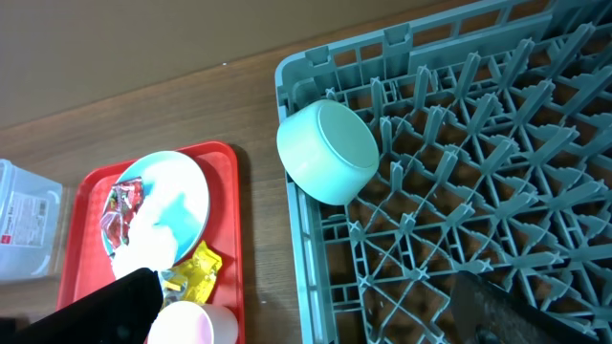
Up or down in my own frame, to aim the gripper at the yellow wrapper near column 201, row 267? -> down
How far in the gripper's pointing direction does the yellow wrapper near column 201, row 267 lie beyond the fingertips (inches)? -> 10 in
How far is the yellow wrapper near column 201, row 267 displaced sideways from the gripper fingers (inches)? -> 5 in left
